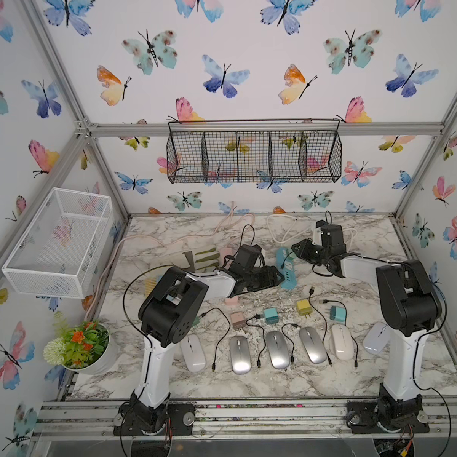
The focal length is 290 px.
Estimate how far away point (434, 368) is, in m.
0.843
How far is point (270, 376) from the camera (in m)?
0.825
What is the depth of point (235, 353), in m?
0.857
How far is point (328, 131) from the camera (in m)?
0.942
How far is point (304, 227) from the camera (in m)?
1.186
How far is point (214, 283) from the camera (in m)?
0.654
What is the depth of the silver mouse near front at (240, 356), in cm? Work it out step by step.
Opposite edges: (240, 336), (240, 375)
True span ≈ 11.2 cm
Span in pixels = 375 - 336 = 39 px
Distance = focal length × true span / span in pixels = 290 × 11.2 / 39 = 83.3 cm
